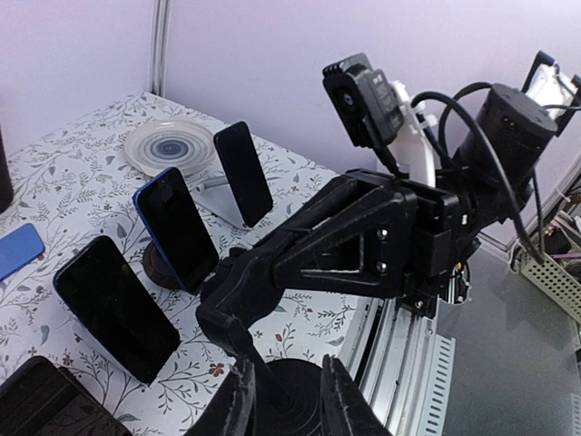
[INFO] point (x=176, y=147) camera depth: 57 cm
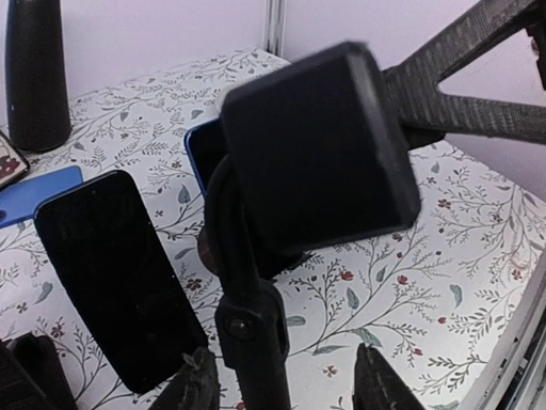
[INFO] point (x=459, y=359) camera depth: 27 cm
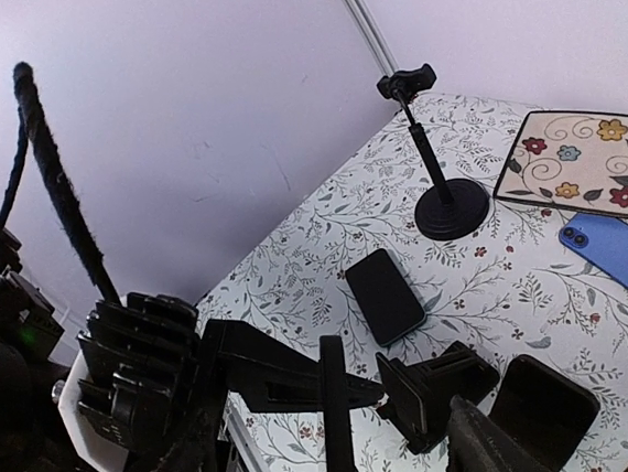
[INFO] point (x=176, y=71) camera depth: 61 cm
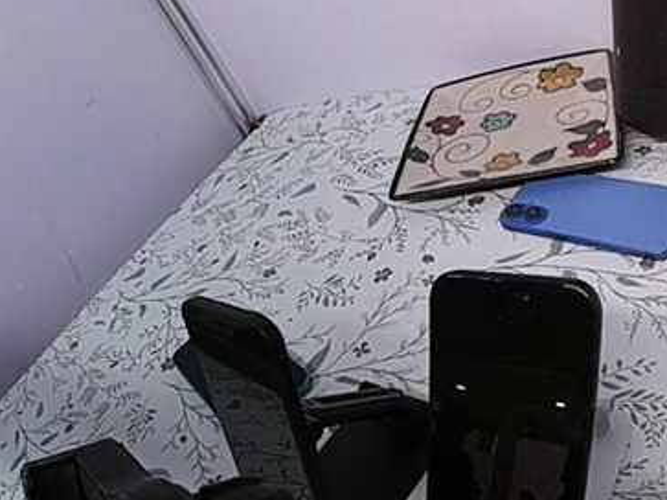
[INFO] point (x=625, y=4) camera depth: 41 cm
